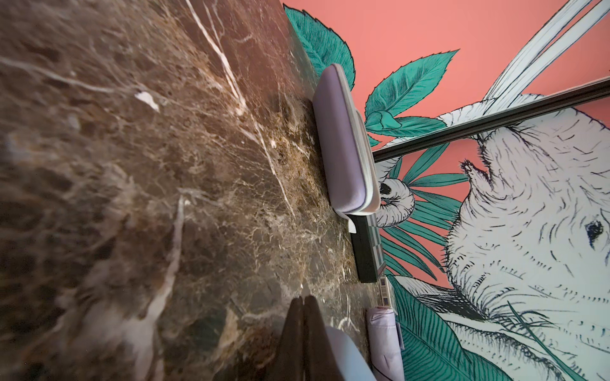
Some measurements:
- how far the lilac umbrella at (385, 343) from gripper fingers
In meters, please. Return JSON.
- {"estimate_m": 0.274}
